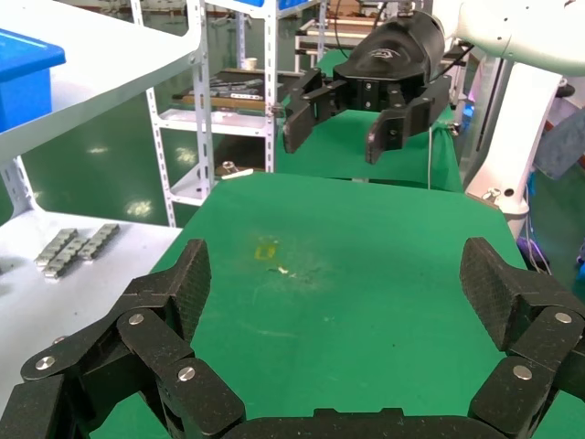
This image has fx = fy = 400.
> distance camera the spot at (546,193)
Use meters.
approx. 2.757 meters
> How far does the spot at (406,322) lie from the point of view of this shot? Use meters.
approx. 0.546 meters
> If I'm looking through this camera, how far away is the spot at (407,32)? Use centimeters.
approx. 35.6 centimeters
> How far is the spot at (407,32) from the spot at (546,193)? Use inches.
approx. 115.9 inches
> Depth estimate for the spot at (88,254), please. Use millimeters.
approx. 811 millimeters
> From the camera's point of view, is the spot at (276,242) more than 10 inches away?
yes
